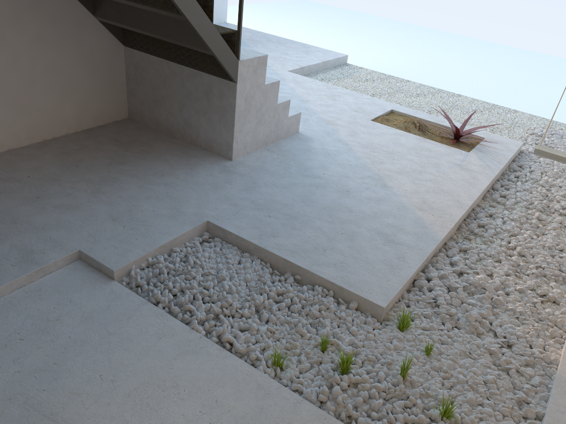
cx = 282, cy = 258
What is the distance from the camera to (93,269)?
255 centimetres

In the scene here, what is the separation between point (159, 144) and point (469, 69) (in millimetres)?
9468

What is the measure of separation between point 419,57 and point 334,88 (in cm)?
689

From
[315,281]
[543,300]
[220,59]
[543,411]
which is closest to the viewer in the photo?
[543,411]

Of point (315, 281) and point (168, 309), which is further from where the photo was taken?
point (315, 281)

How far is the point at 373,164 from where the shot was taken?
13.0 ft

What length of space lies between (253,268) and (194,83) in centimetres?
166

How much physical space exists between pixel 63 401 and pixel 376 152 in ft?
10.5

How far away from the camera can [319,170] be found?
3750 millimetres

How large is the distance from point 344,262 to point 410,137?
2.33 metres

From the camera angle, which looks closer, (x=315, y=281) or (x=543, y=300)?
(x=315, y=281)

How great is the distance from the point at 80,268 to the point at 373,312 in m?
1.54

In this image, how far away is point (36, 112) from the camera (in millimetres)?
3470

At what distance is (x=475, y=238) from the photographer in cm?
341

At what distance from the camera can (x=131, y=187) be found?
319 centimetres

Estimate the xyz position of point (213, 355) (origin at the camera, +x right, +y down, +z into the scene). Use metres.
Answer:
(-0.31, 0.43, 2.16)

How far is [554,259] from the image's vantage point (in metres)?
3.23

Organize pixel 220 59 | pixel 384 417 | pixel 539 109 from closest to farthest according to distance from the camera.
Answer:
pixel 384 417 < pixel 220 59 < pixel 539 109

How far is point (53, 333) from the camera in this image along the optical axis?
215cm

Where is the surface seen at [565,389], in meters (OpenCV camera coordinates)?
(1.30, 0.61, 2.25)

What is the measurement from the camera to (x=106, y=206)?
2.96m

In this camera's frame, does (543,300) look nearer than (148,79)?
Yes

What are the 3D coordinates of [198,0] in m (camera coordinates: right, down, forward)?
(-0.52, -1.57, 2.97)
